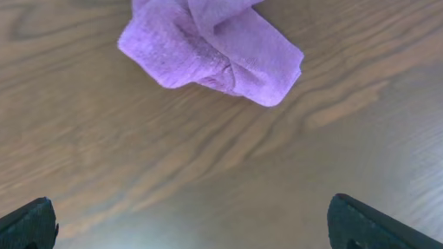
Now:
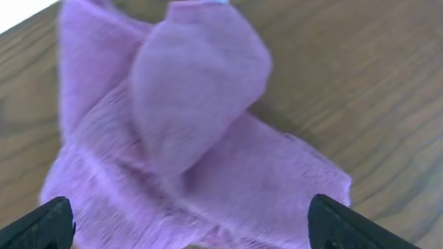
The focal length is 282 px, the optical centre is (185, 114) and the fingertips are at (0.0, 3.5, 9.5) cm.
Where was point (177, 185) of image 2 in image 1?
[210, 30]
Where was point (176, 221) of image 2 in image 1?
[202, 60]
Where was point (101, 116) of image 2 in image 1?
out of view
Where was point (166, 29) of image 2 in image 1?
out of view
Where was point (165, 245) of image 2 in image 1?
[194, 71]
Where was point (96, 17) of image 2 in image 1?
out of view
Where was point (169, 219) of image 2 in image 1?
[199, 57]
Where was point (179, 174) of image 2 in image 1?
[213, 26]
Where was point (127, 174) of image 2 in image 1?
[177, 29]
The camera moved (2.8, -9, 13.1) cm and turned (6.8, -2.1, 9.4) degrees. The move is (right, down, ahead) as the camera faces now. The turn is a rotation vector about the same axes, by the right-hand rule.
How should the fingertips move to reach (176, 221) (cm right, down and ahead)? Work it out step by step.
In image 1: (202, 60)
Lens distortion: small
Without the rotation = (202, 60) rotated by (-6.8, 2.1, -9.4) degrees = (206, 91)
Disparity in y = 91 − 221 = -130 px
Pixels from centre = 91 − 114 = -23 px
Depth = (focal length × move down − pixels from centre × move ahead) / disparity = (282 × (-9) − (-23) × 13.1) / (-130) = (-2538 − (-301.3)) / (-130) = -2236.7 / (-130) = 17.2 cm
Right of the camera = (x − centre x) × depth / focal length = (176 − 185) × 17.2 / 282 = -0.5 cm
Down from the camera = (y − centre y) × depth / focal length = (221 − 114) × 17.2 / 282 = 6.5 cm
Offset = (right, down, depth) − fingertips = (-0.5, 6.5, 17.2) − (0.0, 3.5, 9.5) = (-0.5, 3.0, 7.7) cm
Is that point where the fingertips would close? no
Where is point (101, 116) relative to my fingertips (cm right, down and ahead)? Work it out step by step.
In image 1: out of view, so can't triangulate
Depth ≈ 20.0 cm
Right of the camera = (x − centre x) × depth / focal length = (101 − 185) × 20.0 / 282 = -6.0 cm
Down from the camera = (y − centre y) × depth / focal length = (116 − 114) × 20.0 / 282 = 0.1 cm
Offset = (right, down, depth) − fingertips = (-6.0, 0.1, 20.0) − (0.0, 3.5, 9.5) = (-6.0, -3.4, 10.5) cm
Is that point where the fingertips would close? no
